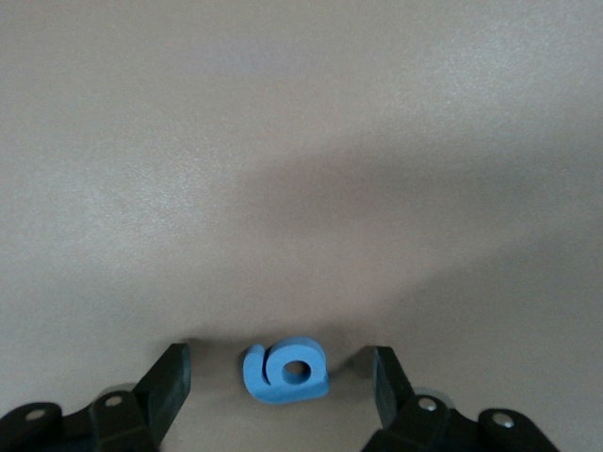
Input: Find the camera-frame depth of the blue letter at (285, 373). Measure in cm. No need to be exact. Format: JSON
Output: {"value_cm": 15}
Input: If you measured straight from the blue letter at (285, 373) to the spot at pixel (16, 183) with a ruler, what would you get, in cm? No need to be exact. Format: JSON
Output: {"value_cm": 13}
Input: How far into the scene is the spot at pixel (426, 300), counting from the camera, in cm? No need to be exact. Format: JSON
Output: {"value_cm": 15}
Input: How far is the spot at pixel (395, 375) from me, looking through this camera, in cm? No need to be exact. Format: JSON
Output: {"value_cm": 13}
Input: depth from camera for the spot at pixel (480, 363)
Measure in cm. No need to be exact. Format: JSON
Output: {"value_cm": 15}
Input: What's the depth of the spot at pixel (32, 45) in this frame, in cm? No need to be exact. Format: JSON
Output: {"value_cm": 14}
